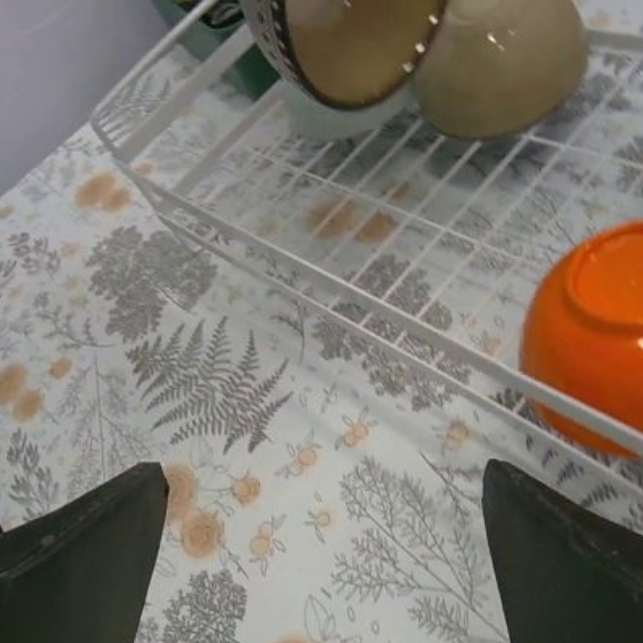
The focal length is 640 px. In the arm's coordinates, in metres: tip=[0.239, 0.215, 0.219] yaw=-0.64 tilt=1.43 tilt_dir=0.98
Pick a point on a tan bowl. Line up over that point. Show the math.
Tan bowl: at (506, 60)
Where the gripper would land: (471, 638)
Error right in the image ≈ 0.072 m
Error up in the image ≈ 0.305 m
Image right, in the arm's axes = (cos(yaw), sin(yaw)) = (cos(-0.64), sin(-0.64)) = (0.802, -0.597)
Image up, in the arm's axes = (-sin(yaw), cos(yaw)) = (0.597, 0.802)
Move = error right × image right + error up × image up = 0.072 × (0.802, -0.597) + 0.305 × (0.597, 0.802) = (0.240, 0.202) m
Goal = tip + move = (0.239, 0.215) + (0.240, 0.202) = (0.479, 0.417) m
Distance to move = √(0.240² + 0.202²) = 0.314 m
Lined up already (within 0.02 m)? 0.314 ≥ 0.02, so no
